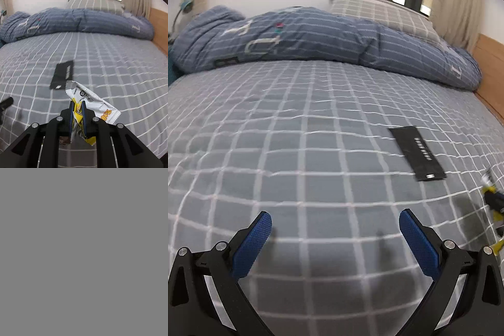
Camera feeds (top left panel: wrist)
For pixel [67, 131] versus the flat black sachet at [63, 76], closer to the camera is pixel [67, 131].
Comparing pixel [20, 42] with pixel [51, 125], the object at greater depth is pixel [20, 42].
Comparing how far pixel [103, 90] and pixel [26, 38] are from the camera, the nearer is pixel [103, 90].
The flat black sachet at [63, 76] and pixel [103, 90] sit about 11.4 centimeters from each other.
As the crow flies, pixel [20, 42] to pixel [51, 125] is 84.7 centimeters.
